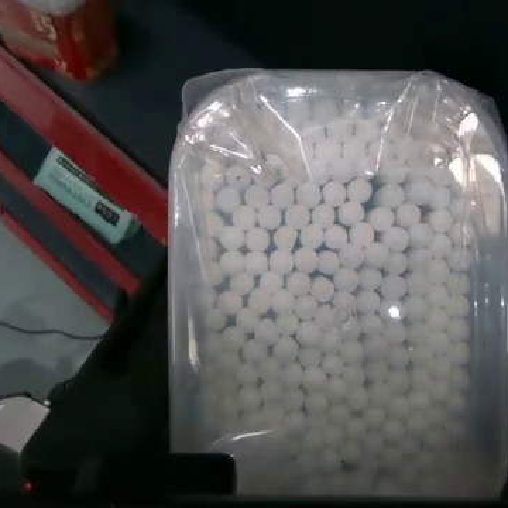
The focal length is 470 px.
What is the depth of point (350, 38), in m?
0.36
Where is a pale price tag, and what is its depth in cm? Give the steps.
Location: (83, 198)
Edge pixels: (43, 163), (133, 236)
Span in the image = √((133 - 43)² + (236 - 163)²) = 116 px
Physical span ≈ 18.4 cm
Distance from the camera = focal length × physical span / span in the image = 470 × 18.4 / 116 = 74.6 cm
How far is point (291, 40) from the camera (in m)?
0.37
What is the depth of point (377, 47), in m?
0.36
